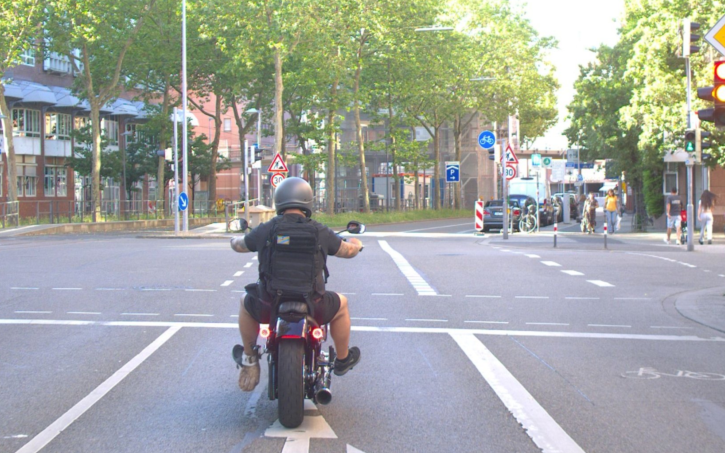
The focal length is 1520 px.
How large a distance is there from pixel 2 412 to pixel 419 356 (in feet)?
15.3

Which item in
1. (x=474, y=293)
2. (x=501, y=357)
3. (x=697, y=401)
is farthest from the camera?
(x=474, y=293)

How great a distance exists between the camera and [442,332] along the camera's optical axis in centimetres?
1613

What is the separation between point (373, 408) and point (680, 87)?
36690 millimetres

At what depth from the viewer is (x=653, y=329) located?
16.7m

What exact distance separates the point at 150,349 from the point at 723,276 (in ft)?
44.6

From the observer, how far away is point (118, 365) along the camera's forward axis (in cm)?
1306

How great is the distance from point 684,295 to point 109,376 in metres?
11.4

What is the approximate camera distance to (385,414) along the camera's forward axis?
10.3 m

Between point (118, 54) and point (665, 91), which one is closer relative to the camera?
point (665, 91)

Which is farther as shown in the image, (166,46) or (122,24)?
(166,46)

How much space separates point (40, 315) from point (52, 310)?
0.65m

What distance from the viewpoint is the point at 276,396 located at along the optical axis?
9.10 meters

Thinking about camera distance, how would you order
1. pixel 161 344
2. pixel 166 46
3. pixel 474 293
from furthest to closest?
pixel 166 46
pixel 474 293
pixel 161 344

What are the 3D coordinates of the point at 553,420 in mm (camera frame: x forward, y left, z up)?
(10172, -1278, -1287)

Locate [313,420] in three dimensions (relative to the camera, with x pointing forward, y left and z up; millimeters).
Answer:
(9692, 310, -1229)

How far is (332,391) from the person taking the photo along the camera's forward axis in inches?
371

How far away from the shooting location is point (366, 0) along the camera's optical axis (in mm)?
68274

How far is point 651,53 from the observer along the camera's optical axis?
48302 mm

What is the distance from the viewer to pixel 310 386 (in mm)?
9078

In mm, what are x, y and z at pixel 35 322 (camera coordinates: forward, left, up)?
(17256, 3720, -1077)

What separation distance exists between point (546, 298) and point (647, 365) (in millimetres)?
7628

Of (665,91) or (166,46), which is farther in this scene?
(166,46)
